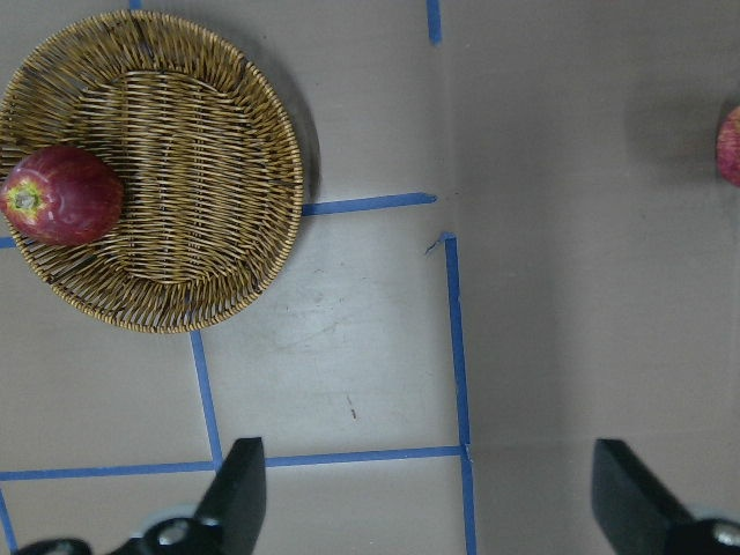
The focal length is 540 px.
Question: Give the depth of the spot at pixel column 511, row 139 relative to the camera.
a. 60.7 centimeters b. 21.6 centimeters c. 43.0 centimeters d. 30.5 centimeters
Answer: c

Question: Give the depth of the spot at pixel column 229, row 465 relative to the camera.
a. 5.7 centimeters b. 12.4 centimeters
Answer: b

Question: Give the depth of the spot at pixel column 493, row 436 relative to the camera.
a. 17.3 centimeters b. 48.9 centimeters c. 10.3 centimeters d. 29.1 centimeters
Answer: b

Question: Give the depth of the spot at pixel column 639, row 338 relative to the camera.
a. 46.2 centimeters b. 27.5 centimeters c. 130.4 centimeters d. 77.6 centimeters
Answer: a

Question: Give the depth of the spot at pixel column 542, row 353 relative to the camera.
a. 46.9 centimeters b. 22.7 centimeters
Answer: a

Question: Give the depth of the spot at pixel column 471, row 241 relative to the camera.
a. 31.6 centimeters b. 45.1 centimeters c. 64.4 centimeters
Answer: b

